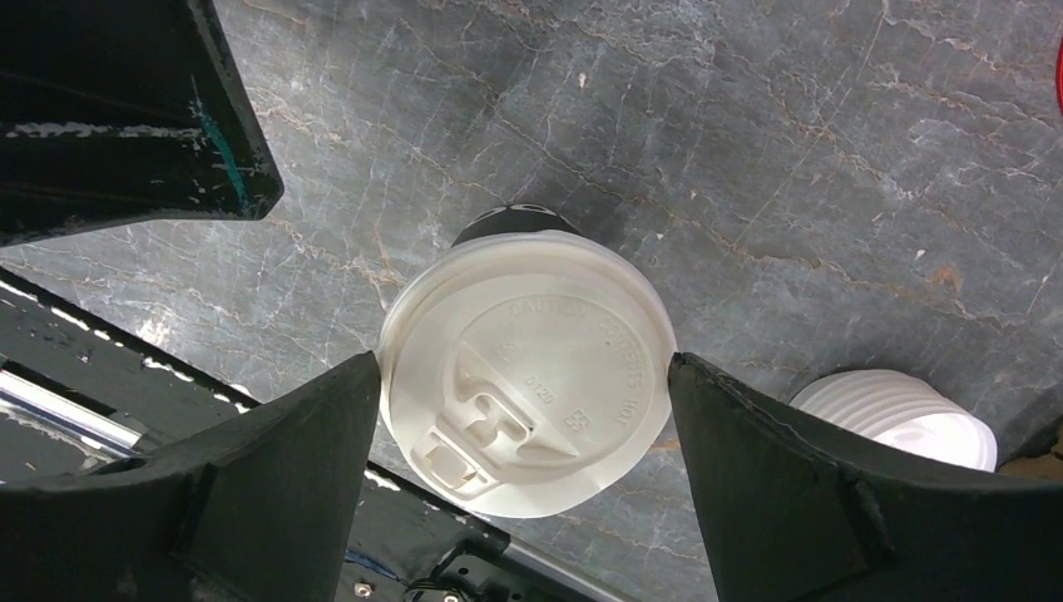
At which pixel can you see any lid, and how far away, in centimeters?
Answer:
525,376, 15cm
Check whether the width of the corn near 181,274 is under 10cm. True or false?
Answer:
I don't see the corn anywhere in the frame.
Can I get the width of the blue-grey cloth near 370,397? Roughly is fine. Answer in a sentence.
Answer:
No blue-grey cloth in view, so I can't say.
